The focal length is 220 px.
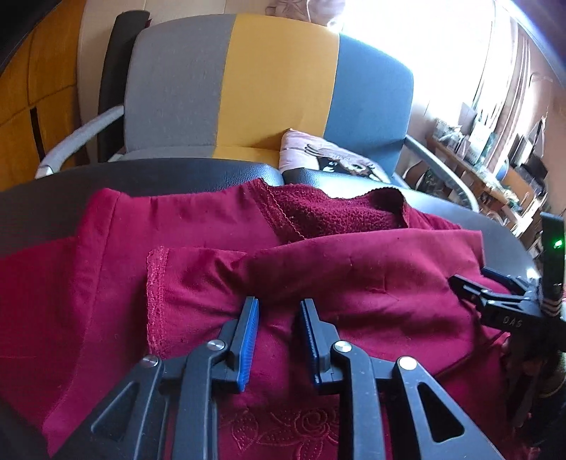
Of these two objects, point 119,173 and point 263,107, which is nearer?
point 119,173

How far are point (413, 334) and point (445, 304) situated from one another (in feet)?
0.156

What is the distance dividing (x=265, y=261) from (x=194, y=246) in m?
0.051

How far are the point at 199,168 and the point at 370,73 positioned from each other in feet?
2.557

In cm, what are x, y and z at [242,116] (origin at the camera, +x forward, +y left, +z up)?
(63.6, 12.3, 43.8)

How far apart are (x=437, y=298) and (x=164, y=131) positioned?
842 mm

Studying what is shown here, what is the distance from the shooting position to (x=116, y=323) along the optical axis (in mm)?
94

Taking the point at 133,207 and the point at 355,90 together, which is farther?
the point at 355,90

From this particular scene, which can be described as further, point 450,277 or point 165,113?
point 165,113

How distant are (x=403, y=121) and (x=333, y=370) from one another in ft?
3.192

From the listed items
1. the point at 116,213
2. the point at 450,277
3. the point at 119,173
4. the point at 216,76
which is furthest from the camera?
the point at 216,76

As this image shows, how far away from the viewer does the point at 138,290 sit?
0.109m

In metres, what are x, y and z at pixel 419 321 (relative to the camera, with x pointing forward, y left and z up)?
(0.116, -0.093, -0.049)

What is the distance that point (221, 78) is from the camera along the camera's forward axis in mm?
540

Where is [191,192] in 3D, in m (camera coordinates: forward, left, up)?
(0.201, 0.087, 0.054)

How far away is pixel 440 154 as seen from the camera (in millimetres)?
992

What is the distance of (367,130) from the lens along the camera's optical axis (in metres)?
0.704

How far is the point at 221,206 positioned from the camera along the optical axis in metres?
0.158

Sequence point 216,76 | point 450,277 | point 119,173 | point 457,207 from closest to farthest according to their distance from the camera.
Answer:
point 450,277 < point 119,173 < point 457,207 < point 216,76

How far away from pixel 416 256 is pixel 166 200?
0.650 ft

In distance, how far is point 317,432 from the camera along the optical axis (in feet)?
0.240

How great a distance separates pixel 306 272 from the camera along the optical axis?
0.397ft

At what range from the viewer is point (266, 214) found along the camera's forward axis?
163mm
